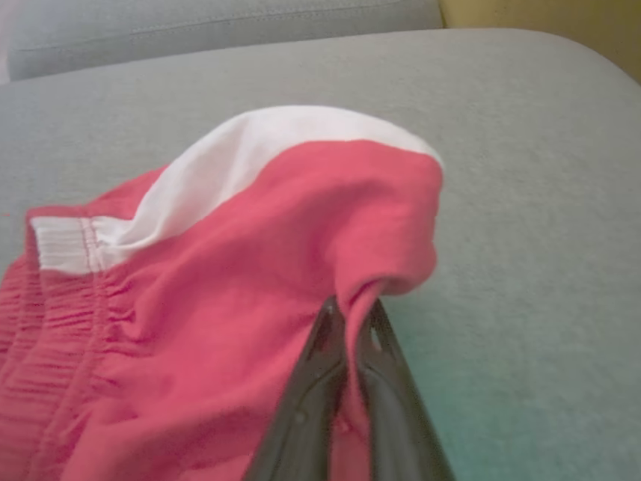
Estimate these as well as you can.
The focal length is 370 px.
Input: From the camera's point of view, is the surface at (259,94) or the surface at (539,477) farther away?
Output: The surface at (259,94)
Input: So how far away from us is the surface at (167,108) in this picture? Round it.
Output: 27 cm
Input: How much more remote from the camera is the surface at (527,82) than the surface at (201,233)? Round it.
Output: 16 cm
Input: Depth to the surface at (484,95), please. Round it.
Output: 27 cm
Input: How far is the surface at (188,212) from me, looking through this camera? Round it.
Output: 13 cm
Input: Measure how far the surface at (167,108) and the surface at (484,95) are from each other. Round it.
Output: 23 cm
